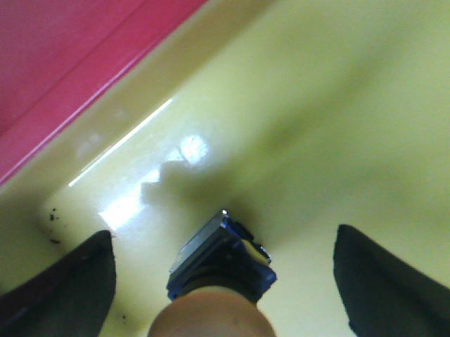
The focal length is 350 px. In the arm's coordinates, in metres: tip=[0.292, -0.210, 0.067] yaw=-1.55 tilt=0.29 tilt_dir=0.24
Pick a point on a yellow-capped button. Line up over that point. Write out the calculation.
Yellow-capped button: at (221, 269)
Going straight down, the gripper lands at: (233, 239)
Offset right in the image ≈ -0.005 m
Offset up in the image ≈ -0.012 m
Image right, in the arm's axes = (cos(yaw), sin(yaw)) = (cos(-1.55), sin(-1.55)) = (0.021, -1.000)
Image up, in the arm's axes = (-sin(yaw), cos(yaw)) = (1.000, 0.021)
Move = offset right × image right + offset up × image up = -0.005 × (0.021, -1.000) + (-0.012) × (1.000, 0.021) = (-0.012, 0.005) m
New position = tip + move = (0.292, -0.210) + (-0.012, 0.005) = (0.280, -0.205) m
Length of the move = √((-0.012)² + 0.005²) = 0.013 m
Lined up before the move (within 0.02 m)? 0.013 < 0.02, so yes
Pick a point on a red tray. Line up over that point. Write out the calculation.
Red tray: at (64, 63)
Going straight down, the gripper lands at: (233, 239)
Offset right in the image ≈ -0.079 m
Offset up in the image ≈ 0.075 m
Image right, in the arm's axes = (cos(yaw), sin(yaw)) = (cos(-1.55), sin(-1.55)) = (0.021, -1.000)
Image up, in the arm's axes = (-sin(yaw), cos(yaw)) = (1.000, 0.021)
Move = offset right × image right + offset up × image up = -0.079 × (0.021, -1.000) + 0.075 × (1.000, 0.021) = (0.073, 0.081) m
New position = tip + move = (0.292, -0.210) + (0.073, 0.081) = (0.365, -0.129) m
Length of the move = √(0.073² + 0.081²) = 0.109 m
Lined up before the move (within 0.02 m)? 0.109 ≥ 0.02, so no
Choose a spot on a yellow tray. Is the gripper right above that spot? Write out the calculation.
Yellow tray: at (316, 126)
Going straight down, the gripper lands at: (233, 239)
Offset right in the image ≈ 0.038 m
Offset up in the image ≈ 0.043 m
Image right, in the arm's axes = (cos(yaw), sin(yaw)) = (cos(-1.55), sin(-1.55)) = (0.021, -1.000)
Image up, in the arm's axes = (-sin(yaw), cos(yaw)) = (1.000, 0.021)
Move = offset right × image right + offset up × image up = 0.038 × (0.021, -1.000) + 0.043 × (1.000, 0.021) = (0.044, -0.037) m
New position = tip + move = (0.292, -0.210) + (0.044, -0.037) = (0.336, -0.247) m
Length of the move = √(0.044² + (-0.037)²) = 0.057 m
Lined up (within 0.02 m)? 0.057 ≥ 0.02, so no
